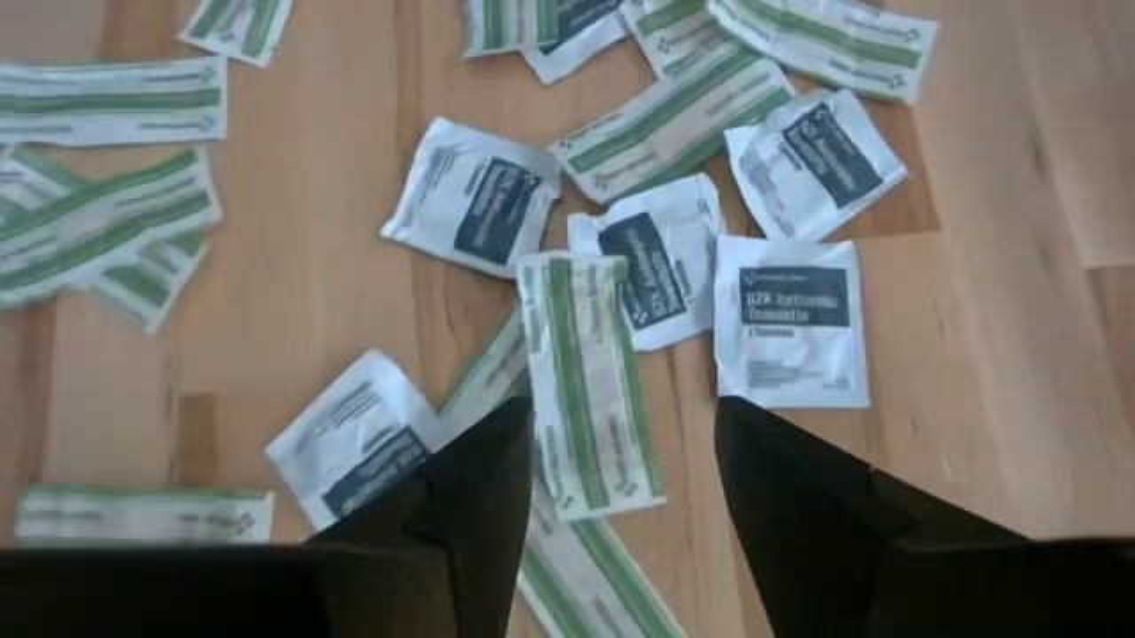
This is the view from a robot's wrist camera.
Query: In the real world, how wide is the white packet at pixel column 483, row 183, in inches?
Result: Side to side, the width of the white packet at pixel column 483, row 183 is about 2.0 in.
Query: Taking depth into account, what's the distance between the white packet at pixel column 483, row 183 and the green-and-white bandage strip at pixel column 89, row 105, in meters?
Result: The direct distance between the white packet at pixel column 483, row 183 and the green-and-white bandage strip at pixel column 89, row 105 works out to 0.152 m.
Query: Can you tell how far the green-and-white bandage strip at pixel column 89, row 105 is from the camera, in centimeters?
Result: In camera coordinates, the green-and-white bandage strip at pixel column 89, row 105 has a depth of 21.1 cm.
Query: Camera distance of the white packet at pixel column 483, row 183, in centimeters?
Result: Seen from the camera, the white packet at pixel column 483, row 183 lies at a depth of 20.0 cm.
